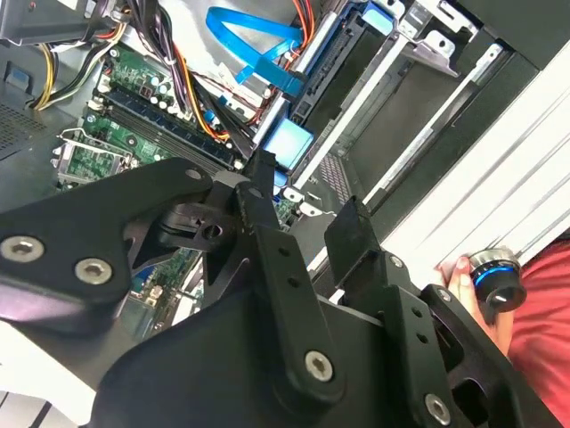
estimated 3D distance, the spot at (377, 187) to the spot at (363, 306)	12.3 cm
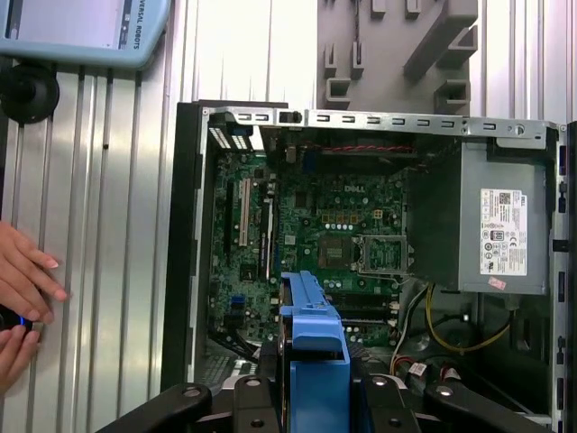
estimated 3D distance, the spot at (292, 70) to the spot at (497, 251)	34.4 cm
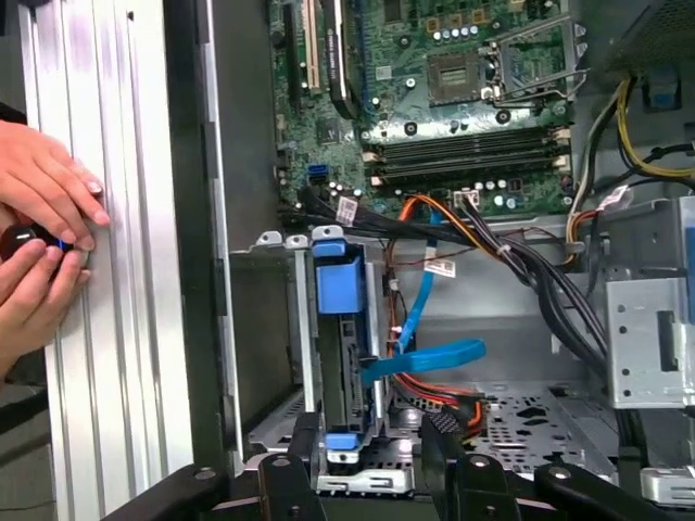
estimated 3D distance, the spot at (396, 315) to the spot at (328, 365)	9.7 cm
